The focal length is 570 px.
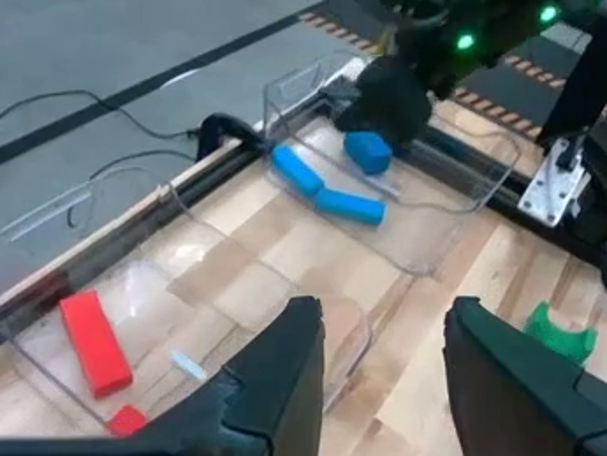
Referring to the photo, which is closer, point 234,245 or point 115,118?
point 234,245

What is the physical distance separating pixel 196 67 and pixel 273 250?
6.301ft

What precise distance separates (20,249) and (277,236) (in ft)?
0.798

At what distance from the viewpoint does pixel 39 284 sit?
1.594 feet

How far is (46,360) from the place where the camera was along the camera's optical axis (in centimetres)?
46.3

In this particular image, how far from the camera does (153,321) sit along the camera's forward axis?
1.647 ft

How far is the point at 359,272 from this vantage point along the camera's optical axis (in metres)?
0.580

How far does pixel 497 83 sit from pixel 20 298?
2453 millimetres

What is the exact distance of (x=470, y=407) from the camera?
8.8 centimetres

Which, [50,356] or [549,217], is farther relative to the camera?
[549,217]

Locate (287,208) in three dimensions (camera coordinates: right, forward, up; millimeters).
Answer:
(-16, 626, 21)

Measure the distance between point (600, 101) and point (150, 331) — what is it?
32.82 inches

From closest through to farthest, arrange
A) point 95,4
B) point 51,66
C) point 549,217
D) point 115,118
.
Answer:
point 549,217, point 115,118, point 51,66, point 95,4

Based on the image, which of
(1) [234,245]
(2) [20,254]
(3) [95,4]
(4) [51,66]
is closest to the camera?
(2) [20,254]

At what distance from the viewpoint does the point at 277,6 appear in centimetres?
283.0

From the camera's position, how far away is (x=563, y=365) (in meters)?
0.075

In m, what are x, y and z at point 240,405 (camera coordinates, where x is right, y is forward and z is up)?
(-0.007, 0.066, -0.020)

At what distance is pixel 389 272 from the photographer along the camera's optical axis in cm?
58.7

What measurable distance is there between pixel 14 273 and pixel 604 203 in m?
0.581

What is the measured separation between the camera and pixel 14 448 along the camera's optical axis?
1.46 inches

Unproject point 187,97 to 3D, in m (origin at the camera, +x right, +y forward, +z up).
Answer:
(-0.437, 2.181, 0.494)

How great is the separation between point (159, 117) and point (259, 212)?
62.27 inches

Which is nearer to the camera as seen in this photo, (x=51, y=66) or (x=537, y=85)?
(x=51, y=66)
